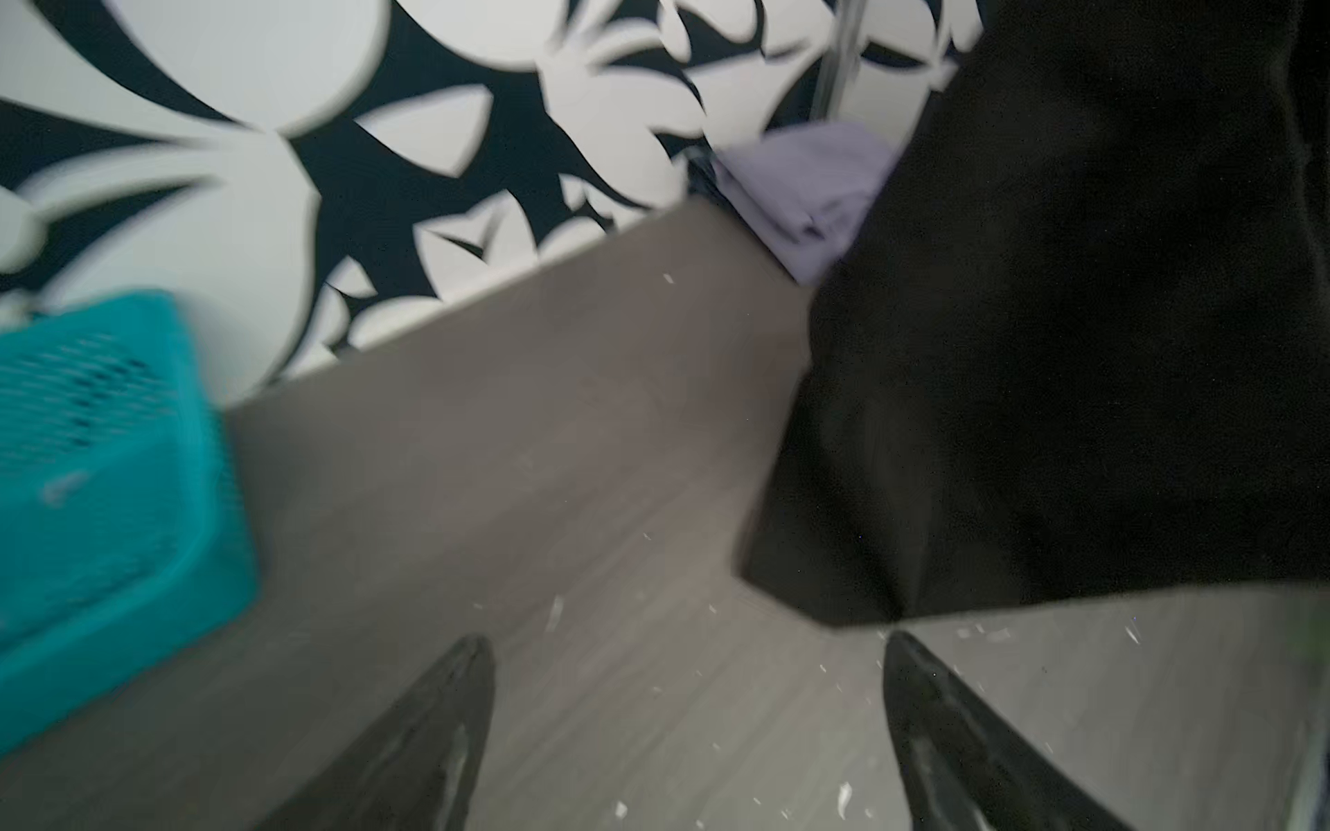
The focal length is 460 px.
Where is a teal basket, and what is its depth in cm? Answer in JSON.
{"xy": [127, 552], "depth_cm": 35.0}
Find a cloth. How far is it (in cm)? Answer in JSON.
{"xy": [801, 183], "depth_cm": 56.0}
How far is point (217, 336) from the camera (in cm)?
42.1
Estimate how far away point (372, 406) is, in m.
0.438
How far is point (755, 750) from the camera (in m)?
0.295
